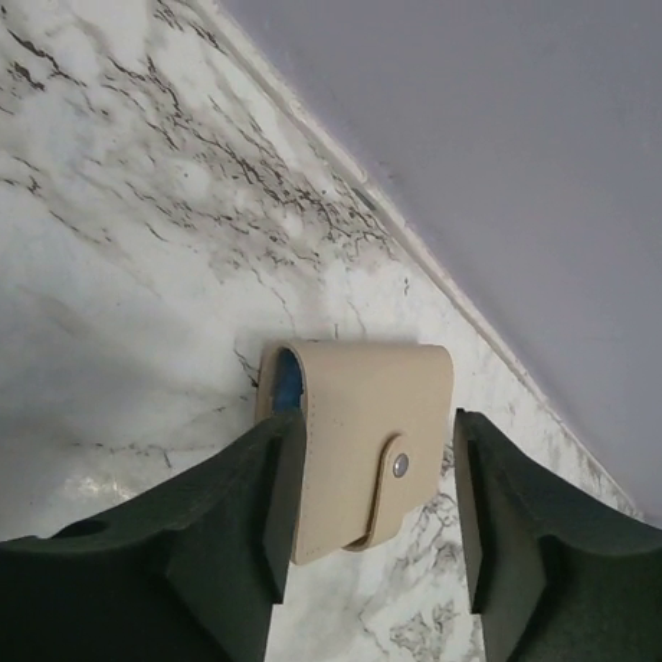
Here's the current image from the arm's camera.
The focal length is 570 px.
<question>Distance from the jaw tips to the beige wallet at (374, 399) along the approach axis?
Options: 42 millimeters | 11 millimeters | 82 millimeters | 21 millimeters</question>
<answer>42 millimeters</answer>
